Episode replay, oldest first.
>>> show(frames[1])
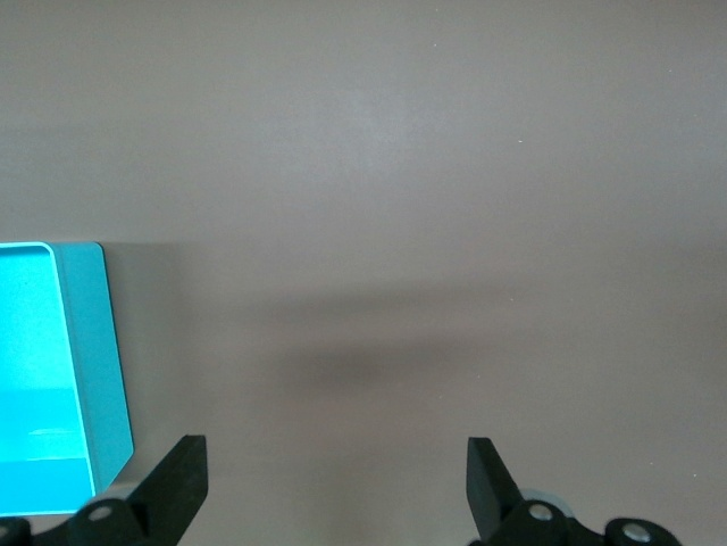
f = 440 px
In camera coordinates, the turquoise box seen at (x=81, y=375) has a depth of 0.49m.
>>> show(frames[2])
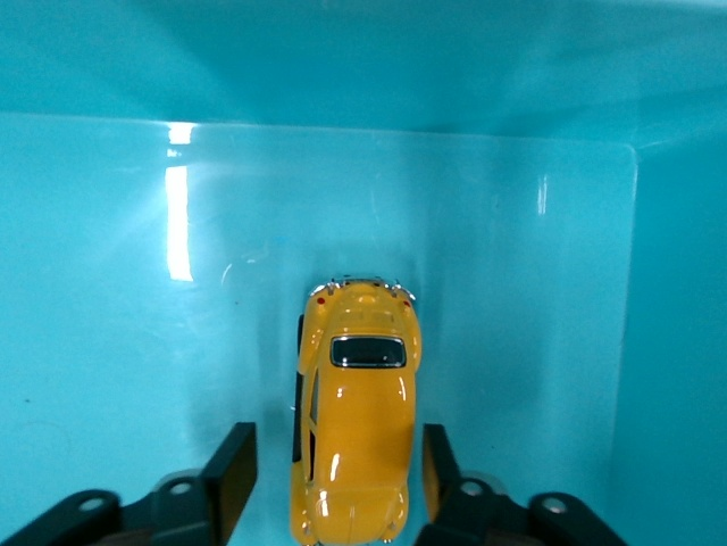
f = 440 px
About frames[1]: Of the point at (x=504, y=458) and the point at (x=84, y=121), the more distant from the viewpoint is the point at (x=504, y=458).
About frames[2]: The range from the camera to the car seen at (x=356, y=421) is 0.14m.
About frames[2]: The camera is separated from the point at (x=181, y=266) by 0.17m.
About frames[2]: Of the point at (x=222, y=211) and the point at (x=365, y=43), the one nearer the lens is the point at (x=365, y=43).
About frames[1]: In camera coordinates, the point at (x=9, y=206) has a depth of 0.55m.
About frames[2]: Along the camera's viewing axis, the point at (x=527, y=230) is 0.19m out.
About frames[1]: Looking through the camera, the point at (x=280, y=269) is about 0.57m away.
